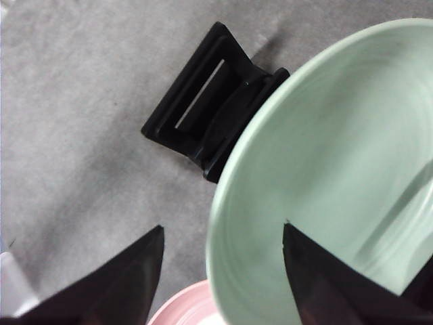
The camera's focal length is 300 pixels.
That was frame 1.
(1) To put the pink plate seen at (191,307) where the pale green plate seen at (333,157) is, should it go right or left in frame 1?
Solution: right
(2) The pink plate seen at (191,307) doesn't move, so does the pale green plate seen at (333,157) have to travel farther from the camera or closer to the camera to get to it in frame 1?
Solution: farther
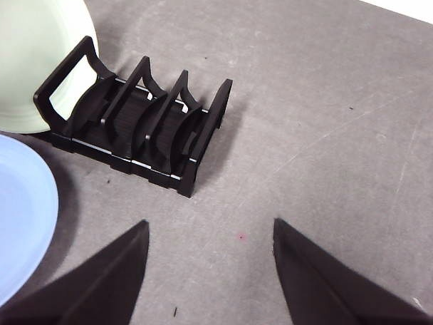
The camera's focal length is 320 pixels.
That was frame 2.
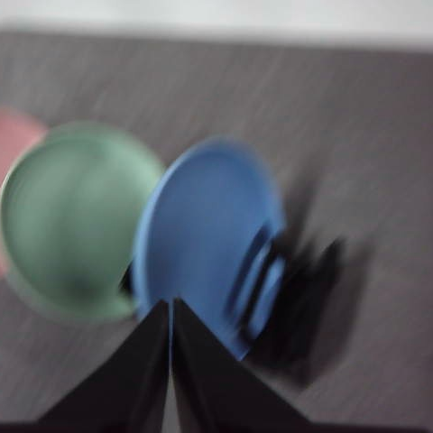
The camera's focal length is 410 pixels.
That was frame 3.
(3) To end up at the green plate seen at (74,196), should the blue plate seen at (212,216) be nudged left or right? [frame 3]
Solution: left
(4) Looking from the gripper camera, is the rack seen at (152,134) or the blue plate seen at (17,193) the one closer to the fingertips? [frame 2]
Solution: rack
